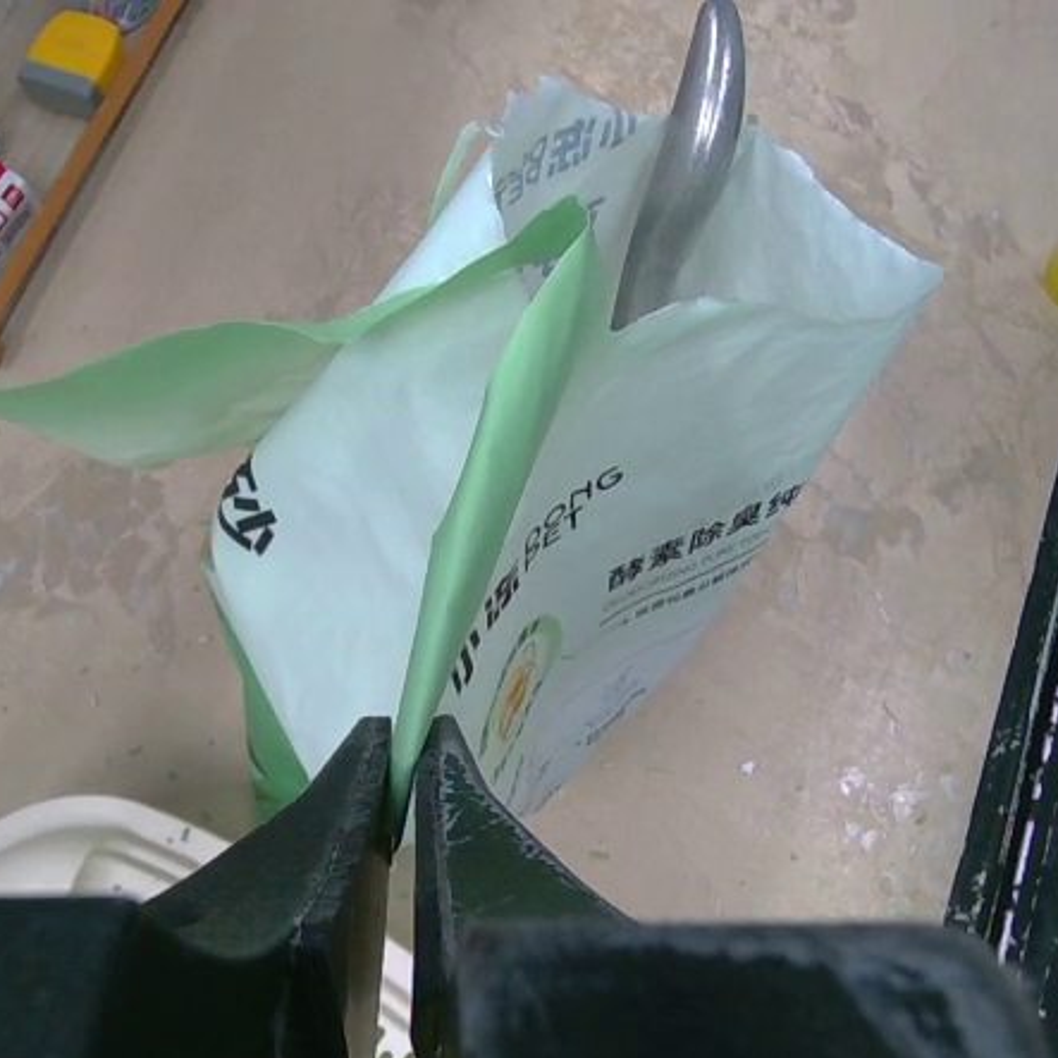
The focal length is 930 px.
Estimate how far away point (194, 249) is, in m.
0.493
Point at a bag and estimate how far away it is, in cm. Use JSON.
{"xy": [497, 502], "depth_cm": 13.5}
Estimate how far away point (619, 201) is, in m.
0.242
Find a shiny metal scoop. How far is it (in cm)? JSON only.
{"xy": [703, 125], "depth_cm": 24.4}
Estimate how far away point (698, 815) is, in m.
0.410
